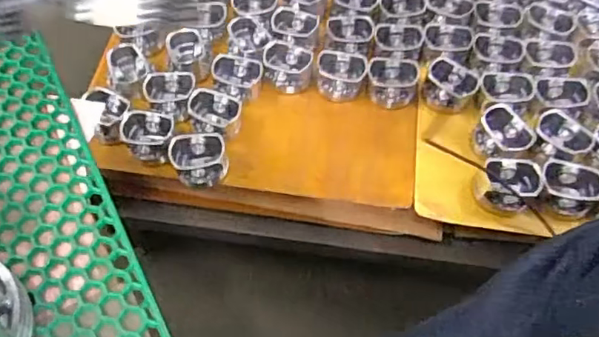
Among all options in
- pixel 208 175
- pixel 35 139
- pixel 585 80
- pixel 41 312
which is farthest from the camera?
pixel 585 80

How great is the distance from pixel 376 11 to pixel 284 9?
153 mm

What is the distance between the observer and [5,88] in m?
0.327

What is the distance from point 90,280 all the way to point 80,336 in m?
0.028

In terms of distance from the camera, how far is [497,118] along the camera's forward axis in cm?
80.4

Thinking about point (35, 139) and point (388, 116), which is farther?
point (388, 116)

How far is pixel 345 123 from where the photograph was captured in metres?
0.842

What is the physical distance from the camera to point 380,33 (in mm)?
893

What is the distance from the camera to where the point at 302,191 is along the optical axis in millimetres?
778

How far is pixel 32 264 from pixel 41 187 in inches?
1.72

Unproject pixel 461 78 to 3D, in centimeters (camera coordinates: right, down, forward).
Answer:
(24.5, -13.7, 84.2)

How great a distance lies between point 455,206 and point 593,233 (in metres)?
0.317

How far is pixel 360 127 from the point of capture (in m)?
0.840

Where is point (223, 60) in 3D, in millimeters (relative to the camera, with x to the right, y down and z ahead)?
(-118, -168, 847)

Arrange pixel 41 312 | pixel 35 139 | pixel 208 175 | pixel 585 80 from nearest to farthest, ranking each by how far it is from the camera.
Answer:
pixel 41 312, pixel 35 139, pixel 208 175, pixel 585 80

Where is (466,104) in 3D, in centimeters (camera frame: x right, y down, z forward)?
(25.3, -9.8, 84.6)

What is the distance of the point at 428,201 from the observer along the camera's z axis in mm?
775

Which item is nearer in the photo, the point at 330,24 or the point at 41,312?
the point at 41,312

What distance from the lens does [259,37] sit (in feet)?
2.872

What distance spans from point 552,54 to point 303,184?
444 mm

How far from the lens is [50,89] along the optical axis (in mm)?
328

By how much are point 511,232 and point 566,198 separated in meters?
0.082
